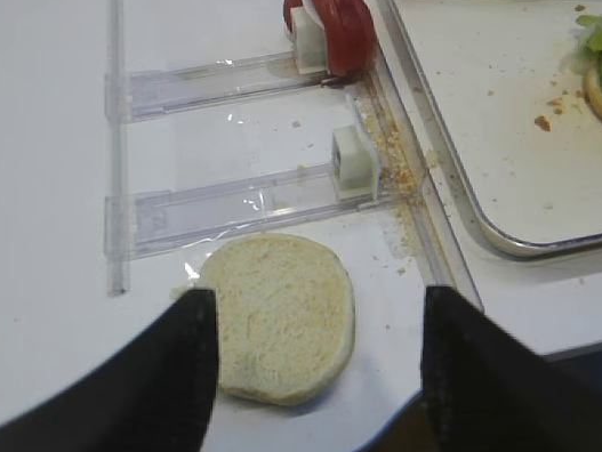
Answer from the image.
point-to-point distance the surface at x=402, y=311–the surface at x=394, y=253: 33 mm
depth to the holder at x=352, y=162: 295 mm
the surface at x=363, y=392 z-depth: 271 mm
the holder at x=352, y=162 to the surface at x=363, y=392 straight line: 115 mm
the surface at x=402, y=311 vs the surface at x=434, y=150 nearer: the surface at x=402, y=311
